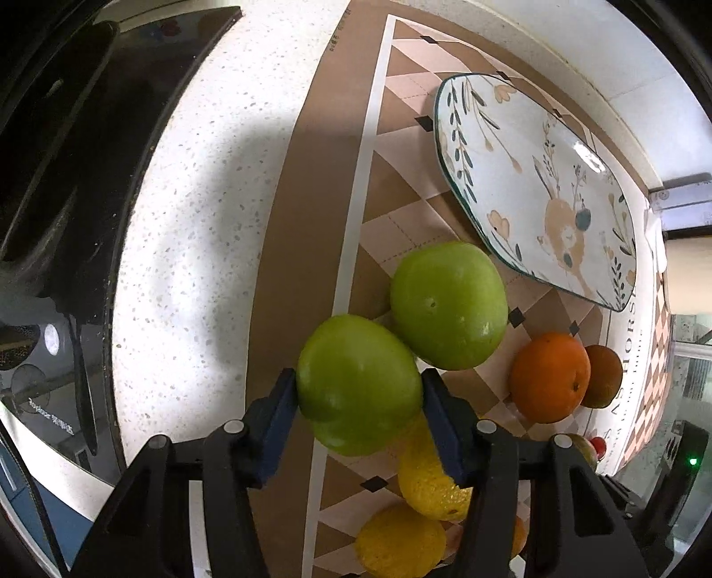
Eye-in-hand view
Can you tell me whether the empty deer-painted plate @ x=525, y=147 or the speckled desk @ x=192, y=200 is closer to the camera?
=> Should be the speckled desk.
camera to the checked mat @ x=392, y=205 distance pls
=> Approximately 146 mm.
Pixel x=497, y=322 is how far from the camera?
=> Estimated at 103 mm.
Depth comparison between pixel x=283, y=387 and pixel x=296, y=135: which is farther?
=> Farther: pixel x=296, y=135
